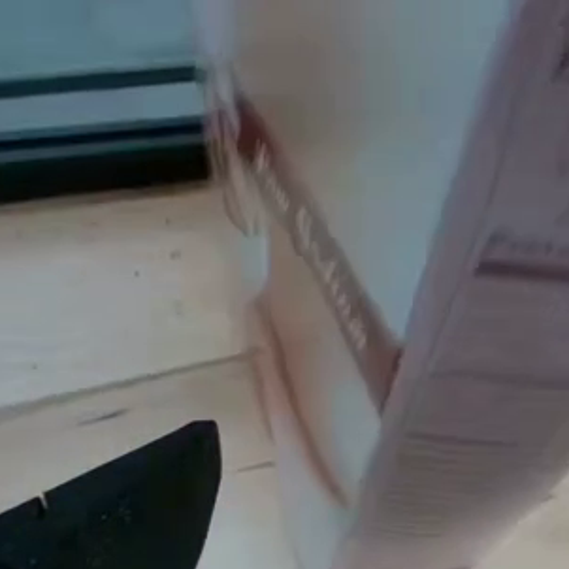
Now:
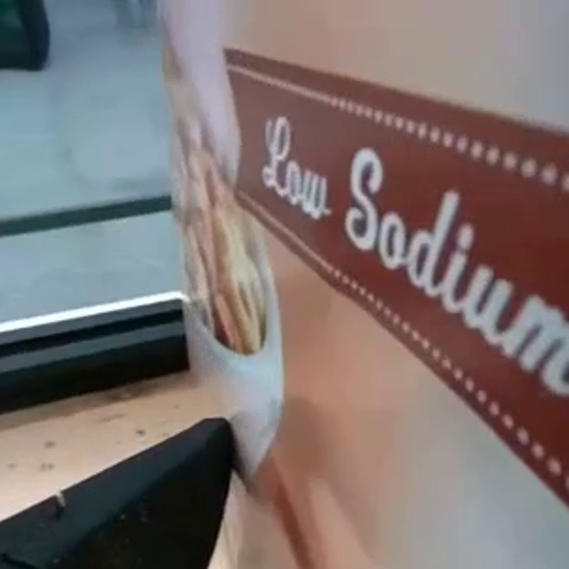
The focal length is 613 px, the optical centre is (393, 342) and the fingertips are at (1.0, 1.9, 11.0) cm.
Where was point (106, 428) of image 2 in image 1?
[142, 217]
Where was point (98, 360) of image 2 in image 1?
[130, 159]
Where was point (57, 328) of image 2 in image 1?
[91, 130]
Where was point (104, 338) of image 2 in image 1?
[134, 141]
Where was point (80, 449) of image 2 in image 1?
[119, 229]
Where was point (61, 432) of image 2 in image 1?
[103, 215]
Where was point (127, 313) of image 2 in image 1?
[152, 123]
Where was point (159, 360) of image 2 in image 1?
[181, 166]
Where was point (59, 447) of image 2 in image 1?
[102, 226]
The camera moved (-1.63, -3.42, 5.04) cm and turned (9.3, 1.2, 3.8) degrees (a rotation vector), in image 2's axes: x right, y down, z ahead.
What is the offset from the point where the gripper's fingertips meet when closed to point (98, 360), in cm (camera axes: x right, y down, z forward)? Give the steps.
In image 1: (130, 159)
Lens distortion: small
Corrected for the turn = (130, 159) rotated by (-9.3, -1.2, -3.8) degrees = (115, 280)
Shift in y = 280 - 360 = -80 px
Pixels from centre = 280 - 342 = -62 px
Depth = (focal length * move down - pixels from centre * move ahead) / shift = (613 * (-3.42) - (-62) * 5.04) / (-80) = (-2096.46 - (-312.48)) / (-80) = -1783.98 / (-80) = 22.3 cm
Right of the camera = (x - centre x) * depth / focal length = (98 - 393) * 22.3 / 613 = -10.7 cm
Down from the camera = (y - centre y) * depth / focal length = (360 - 342) * 22.3 / 613 = 0.7 cm
From the fingertips = (right, down, depth) - fingertips = (-10.7, 0.7, 22.3) - (1.0, 1.9, 11.0) = (-11.7, -1.2, 11.3) cm
Is that point where the fingertips would close? no
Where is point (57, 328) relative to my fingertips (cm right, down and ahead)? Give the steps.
In image 1: (91, 130)
Lens distortion: small
Corrected for the turn = (91, 130) rotated by (-9.3, -1.2, -3.8) degrees = (77, 255)
Shift in y = 255 - 328 = -73 px
Pixels from centre = 255 - 342 = -87 px
Depth = (focal length * move down - pixels from centre * move ahead) / shift = (613 * (-3.42) - (-87) * 5.04) / (-73) = (-2096.46 - (-438.48)) / (-73) = -1657.98 / (-73) = 22.7 cm
Right of the camera: about -12.6 cm
Down from the camera: about -0.5 cm
From the fingertips = (right, down, depth) - fingertips = (-12.6, -0.5, 22.7) - (1.0, 1.9, 11.0) = (-13.6, -2.4, 11.7) cm
Is that point where the fingertips would close? no
